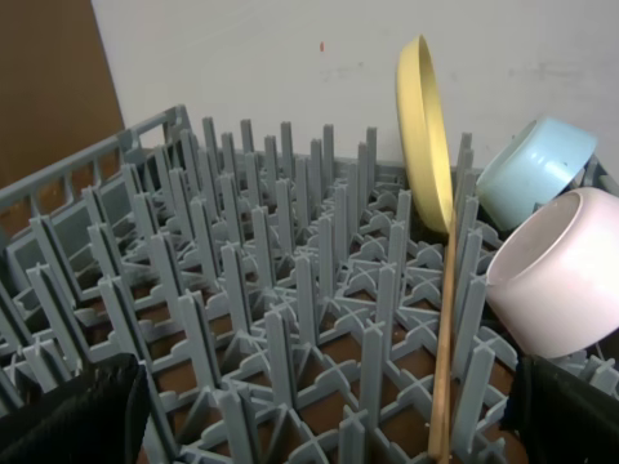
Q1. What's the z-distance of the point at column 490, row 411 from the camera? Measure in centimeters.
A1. 24.6 centimeters.

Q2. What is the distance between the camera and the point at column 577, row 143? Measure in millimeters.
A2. 341 millimeters.

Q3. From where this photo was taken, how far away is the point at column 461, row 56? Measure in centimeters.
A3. The point at column 461, row 56 sits about 51.7 centimeters away.

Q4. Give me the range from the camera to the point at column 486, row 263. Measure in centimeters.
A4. The camera is 37.1 centimeters from the point at column 486, row 263.

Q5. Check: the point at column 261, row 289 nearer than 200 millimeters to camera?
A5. No.

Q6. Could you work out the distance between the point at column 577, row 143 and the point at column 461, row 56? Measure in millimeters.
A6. roughly 232 millimeters

